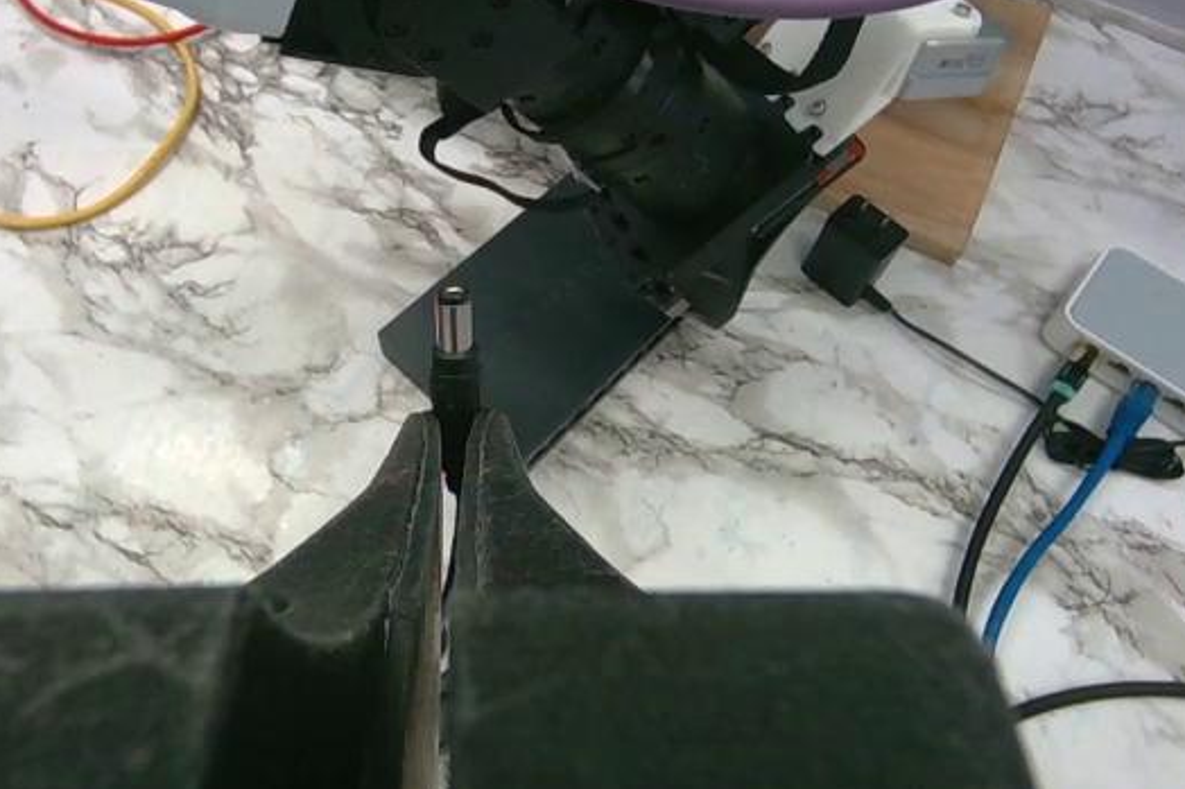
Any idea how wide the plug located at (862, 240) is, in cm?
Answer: 4 cm
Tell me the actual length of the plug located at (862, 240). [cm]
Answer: 5 cm
